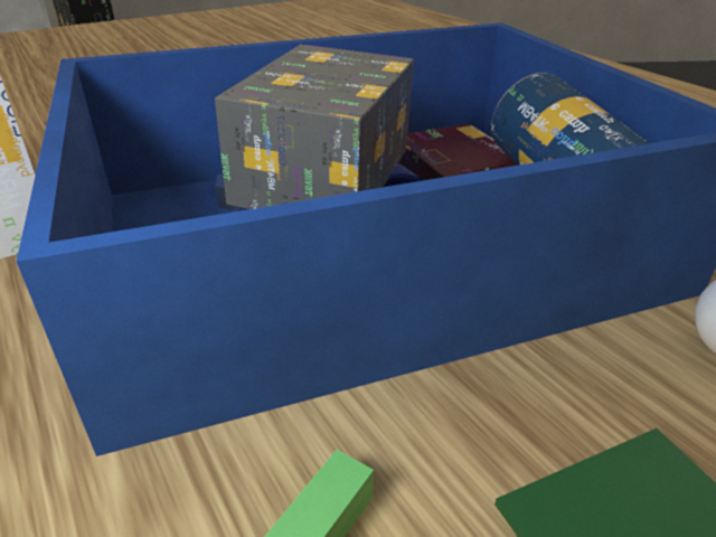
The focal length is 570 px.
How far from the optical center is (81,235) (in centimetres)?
31.3

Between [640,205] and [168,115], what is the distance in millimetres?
377

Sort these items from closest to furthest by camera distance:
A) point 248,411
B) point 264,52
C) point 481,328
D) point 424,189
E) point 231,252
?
point 231,252 < point 424,189 < point 248,411 < point 481,328 < point 264,52

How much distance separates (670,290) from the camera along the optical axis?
38.6 cm

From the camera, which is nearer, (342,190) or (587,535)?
(587,535)

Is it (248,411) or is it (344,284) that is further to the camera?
(248,411)

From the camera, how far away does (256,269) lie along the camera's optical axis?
0.858ft

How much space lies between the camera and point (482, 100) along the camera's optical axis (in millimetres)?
593

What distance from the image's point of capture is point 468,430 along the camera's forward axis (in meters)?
0.305

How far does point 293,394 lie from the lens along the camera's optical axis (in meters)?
0.315

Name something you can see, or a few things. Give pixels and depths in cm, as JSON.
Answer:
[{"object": "box", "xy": [313, 125], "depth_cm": 30.2}]

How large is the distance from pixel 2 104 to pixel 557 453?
1.343 ft

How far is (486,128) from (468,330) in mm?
337

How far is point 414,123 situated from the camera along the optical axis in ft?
1.903

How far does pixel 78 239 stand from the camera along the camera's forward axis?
234 millimetres

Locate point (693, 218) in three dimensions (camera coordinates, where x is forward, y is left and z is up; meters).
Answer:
(0.351, -0.206, 0.031)

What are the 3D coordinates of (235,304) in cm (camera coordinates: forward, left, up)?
(26.8, 5.7, -1.7)

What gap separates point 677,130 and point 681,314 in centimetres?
12.4
